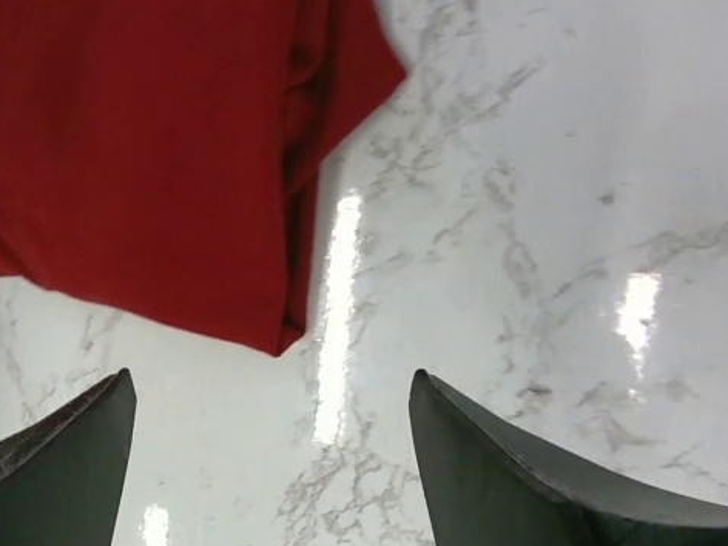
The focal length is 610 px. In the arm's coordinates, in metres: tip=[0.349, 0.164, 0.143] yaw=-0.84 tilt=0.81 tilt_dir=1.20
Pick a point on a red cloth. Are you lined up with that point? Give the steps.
Red cloth: pixel (168, 84)
Where the gripper would land, going straight down: (402, 307)
Gap right in the picture ~ -0.101 m
Gap up in the picture ~ 0.100 m
Picture right, in the arm's axes = (cos(yaw), sin(yaw)) = (cos(-0.84), sin(-0.84)) = (0.667, -0.745)
Picture up, in the arm's axes = (-sin(yaw), cos(yaw)) = (0.745, 0.667)
Move = gap right * picture right + gap up * picture up = -0.101 * (0.667, -0.745) + 0.100 * (0.745, 0.667) = (0.007, 0.142) m
New position = tip + move = (0.349, 0.164) + (0.007, 0.142) = (0.356, 0.306) m
Distance to move = sqrt(0.007**2 + 0.142**2) = 0.142 m
Lined up (within 0.02 m)? 0.142 >= 0.02, so no
